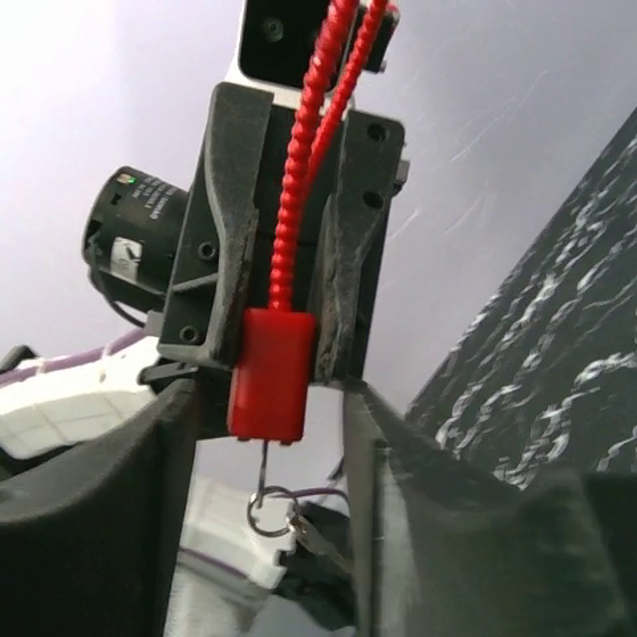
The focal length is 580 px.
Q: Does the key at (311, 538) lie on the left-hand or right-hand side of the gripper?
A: Right!
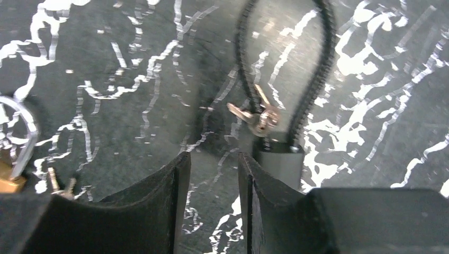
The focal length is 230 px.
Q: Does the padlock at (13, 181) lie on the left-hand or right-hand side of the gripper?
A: Left!
